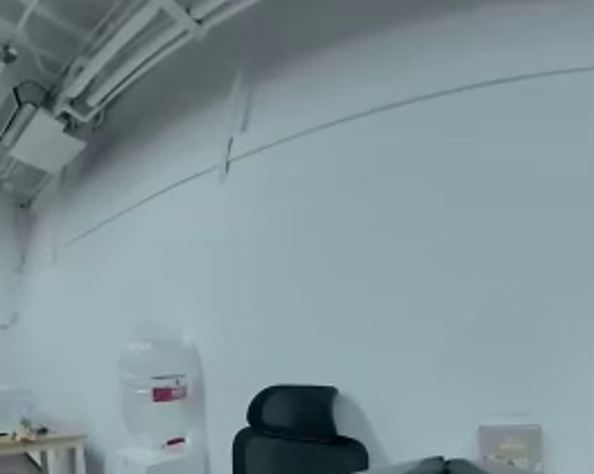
more distant: the spot at pixel column 495, row 64 or the spot at pixel column 513, row 262 = the spot at pixel column 495, row 64
the spot at pixel column 362, row 429 camera range = 3 feet
greater camera distance (the spot at pixel column 251, row 244, the spot at pixel column 197, row 260) = the spot at pixel column 197, row 260
less depth (the spot at pixel column 315, row 197 vs the spot at pixel column 224, row 113) = the spot at pixel column 315, row 197
